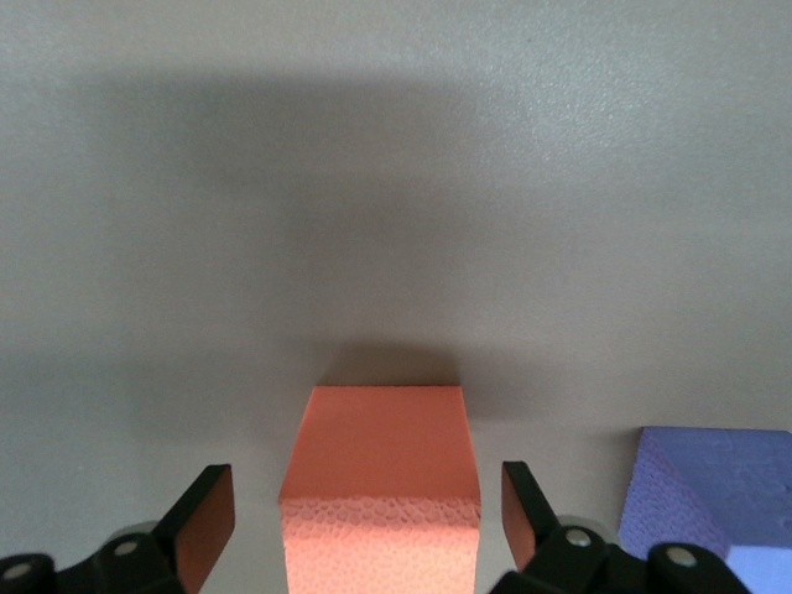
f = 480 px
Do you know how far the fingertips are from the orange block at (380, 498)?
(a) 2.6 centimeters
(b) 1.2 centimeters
a
